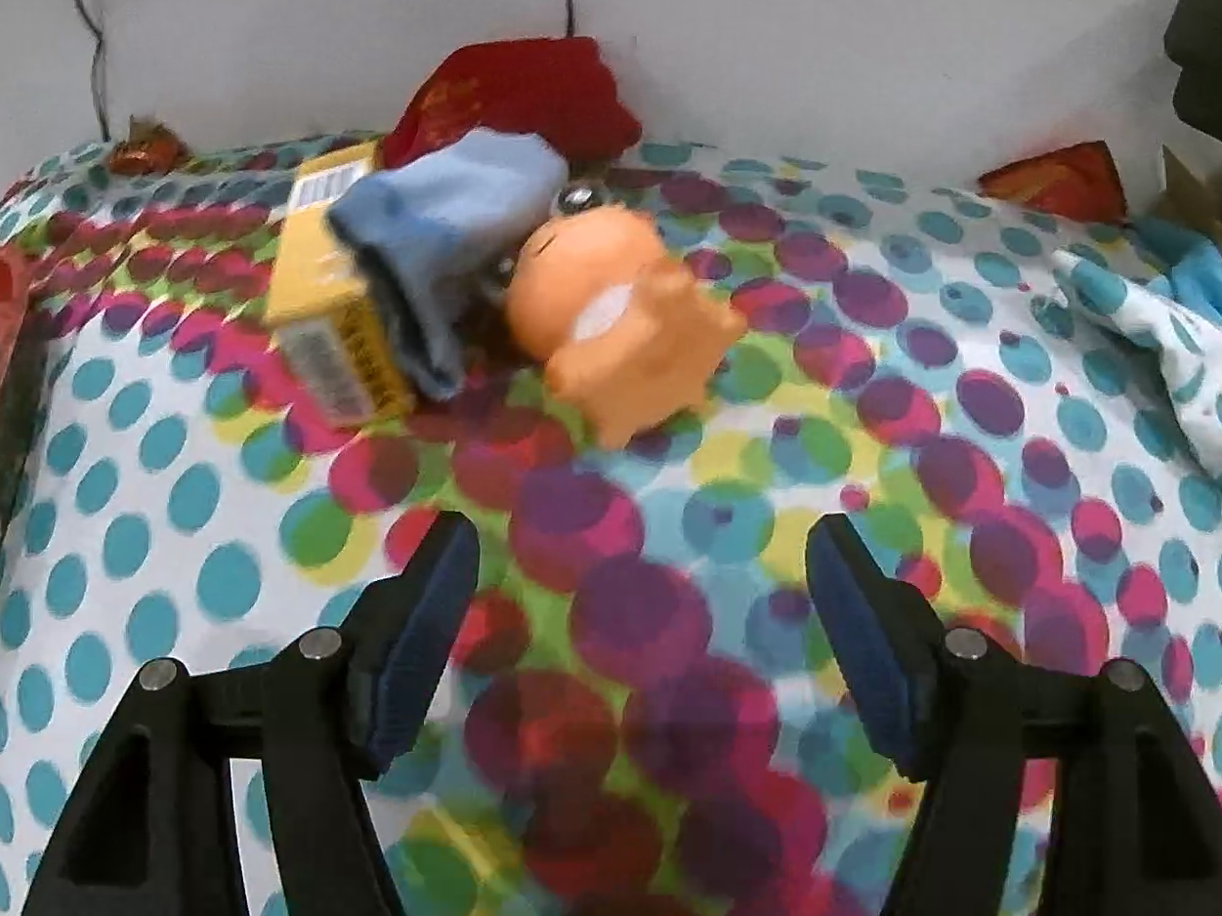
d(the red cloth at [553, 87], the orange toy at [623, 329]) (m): 0.137
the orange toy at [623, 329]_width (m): 0.043
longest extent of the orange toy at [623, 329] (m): 0.067
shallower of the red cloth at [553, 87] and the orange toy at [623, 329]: orange toy
